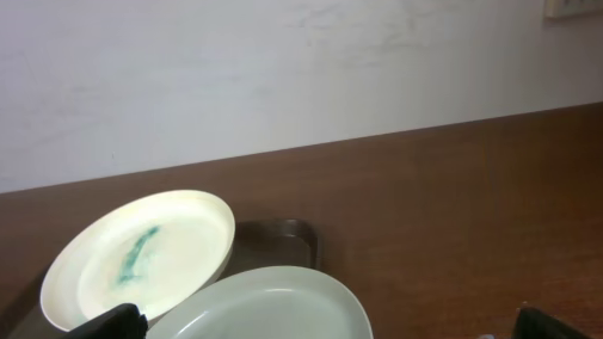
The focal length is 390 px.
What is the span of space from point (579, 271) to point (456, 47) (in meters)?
0.369

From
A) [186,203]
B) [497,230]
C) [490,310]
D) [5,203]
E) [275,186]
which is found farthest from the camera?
[5,203]

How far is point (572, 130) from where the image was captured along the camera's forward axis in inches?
20.42

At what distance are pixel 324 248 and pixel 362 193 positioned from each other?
109 millimetres

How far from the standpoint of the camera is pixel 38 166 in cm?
66.3

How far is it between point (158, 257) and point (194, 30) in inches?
12.85

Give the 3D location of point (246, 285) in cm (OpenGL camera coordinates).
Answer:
(-4.6, -9.8, -32.7)

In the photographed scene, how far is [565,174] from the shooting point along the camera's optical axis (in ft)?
1.406

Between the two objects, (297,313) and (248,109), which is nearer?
(297,313)

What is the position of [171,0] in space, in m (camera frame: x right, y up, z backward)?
(-0.176, 0.230, -0.547)

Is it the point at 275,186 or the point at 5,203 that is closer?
the point at 275,186

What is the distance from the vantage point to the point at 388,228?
40.2cm

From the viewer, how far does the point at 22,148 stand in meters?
0.649

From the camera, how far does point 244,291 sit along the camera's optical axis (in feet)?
1.068

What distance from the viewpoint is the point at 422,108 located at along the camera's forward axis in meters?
0.601

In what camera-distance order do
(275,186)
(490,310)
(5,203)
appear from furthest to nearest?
(5,203)
(275,186)
(490,310)

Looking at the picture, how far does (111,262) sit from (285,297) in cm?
21.1

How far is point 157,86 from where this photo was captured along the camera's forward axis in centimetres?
59.9

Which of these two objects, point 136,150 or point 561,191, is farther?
point 136,150

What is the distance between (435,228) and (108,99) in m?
0.512

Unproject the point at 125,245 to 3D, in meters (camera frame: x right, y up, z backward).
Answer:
(-0.191, -0.083, -0.432)

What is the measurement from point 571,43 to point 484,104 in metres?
0.146

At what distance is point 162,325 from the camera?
0.306m
